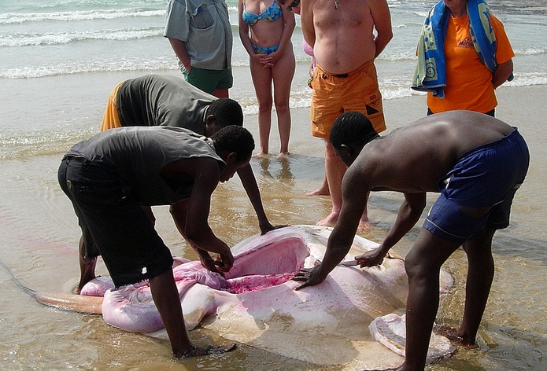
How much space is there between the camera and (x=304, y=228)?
13.6ft

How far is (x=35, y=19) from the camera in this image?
75.0 ft

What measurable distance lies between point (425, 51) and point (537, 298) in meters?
1.79

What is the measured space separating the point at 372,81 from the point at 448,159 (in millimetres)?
2175

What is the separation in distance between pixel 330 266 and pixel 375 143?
74 centimetres

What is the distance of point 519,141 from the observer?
295cm

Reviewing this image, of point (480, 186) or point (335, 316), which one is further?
point (335, 316)

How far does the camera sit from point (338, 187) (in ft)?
16.8

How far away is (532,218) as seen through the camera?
5326 mm

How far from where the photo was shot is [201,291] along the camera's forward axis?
12.4 ft

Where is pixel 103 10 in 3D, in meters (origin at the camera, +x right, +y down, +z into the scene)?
(-6.77, -6.99, 26.42)

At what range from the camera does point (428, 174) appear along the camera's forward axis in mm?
2962

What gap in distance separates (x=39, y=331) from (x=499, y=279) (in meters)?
2.84

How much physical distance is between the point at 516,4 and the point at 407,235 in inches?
1369

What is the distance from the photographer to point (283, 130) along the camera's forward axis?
7155mm

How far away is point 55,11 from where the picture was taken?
1037 inches

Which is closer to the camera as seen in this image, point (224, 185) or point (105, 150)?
point (105, 150)

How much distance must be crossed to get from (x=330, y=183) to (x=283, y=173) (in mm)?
1587

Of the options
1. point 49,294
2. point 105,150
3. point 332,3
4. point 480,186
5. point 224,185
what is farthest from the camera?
point 224,185

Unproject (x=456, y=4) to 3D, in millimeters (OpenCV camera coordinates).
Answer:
(1218, -1211, 4291)

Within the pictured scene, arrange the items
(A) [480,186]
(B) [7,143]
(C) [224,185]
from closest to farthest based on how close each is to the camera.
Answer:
(A) [480,186] → (C) [224,185] → (B) [7,143]

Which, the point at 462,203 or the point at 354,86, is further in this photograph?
the point at 354,86

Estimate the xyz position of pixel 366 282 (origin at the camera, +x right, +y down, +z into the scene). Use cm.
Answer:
(54, 56, 379)
